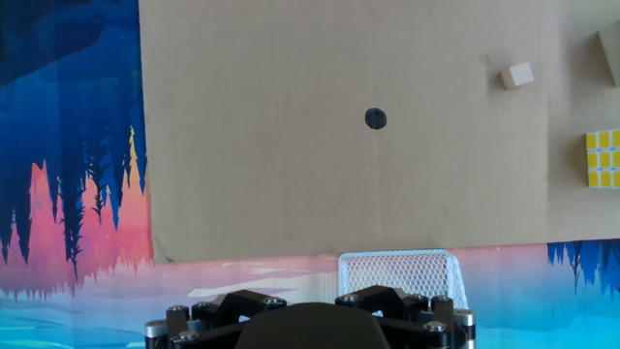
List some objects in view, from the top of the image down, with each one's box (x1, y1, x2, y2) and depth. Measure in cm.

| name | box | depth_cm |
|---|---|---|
| brown cardboard sheet | [140, 0, 618, 263] | 43.9 |
| small wooden cube | [501, 62, 535, 90] | 42.2 |
| black round disc | [365, 108, 387, 130] | 44.0 |
| white mesh basket | [339, 249, 468, 308] | 44.4 |

